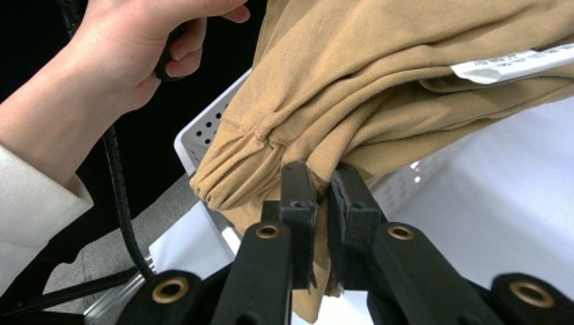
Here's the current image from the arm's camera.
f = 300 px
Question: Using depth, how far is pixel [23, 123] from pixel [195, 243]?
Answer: 219 mm

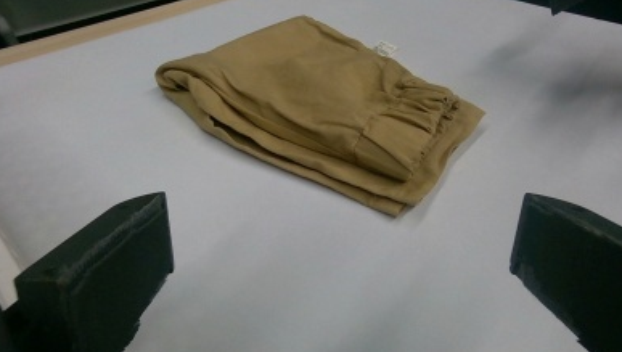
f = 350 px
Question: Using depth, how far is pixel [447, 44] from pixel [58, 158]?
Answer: 381 mm

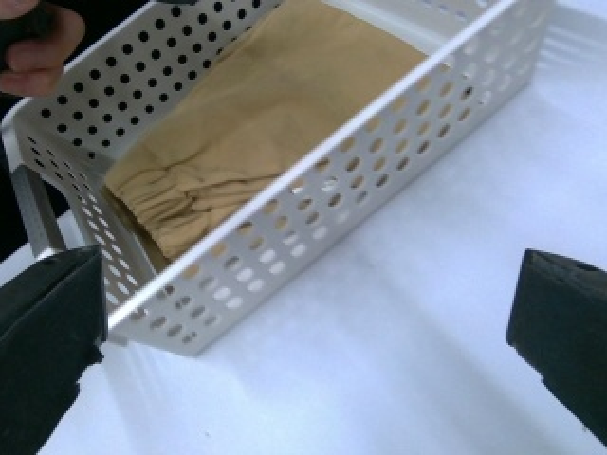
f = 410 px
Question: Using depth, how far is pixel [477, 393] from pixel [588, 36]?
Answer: 227 mm

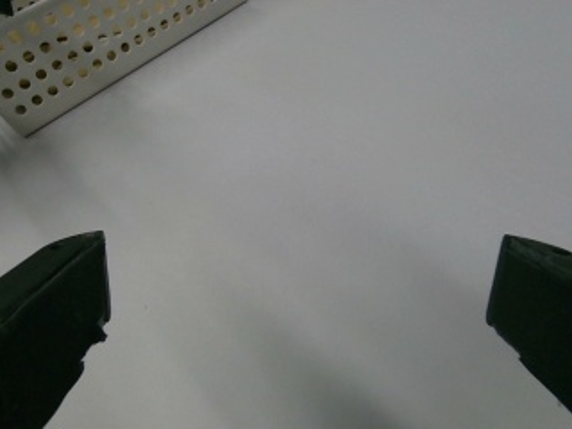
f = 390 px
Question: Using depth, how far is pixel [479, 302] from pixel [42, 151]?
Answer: 322 mm

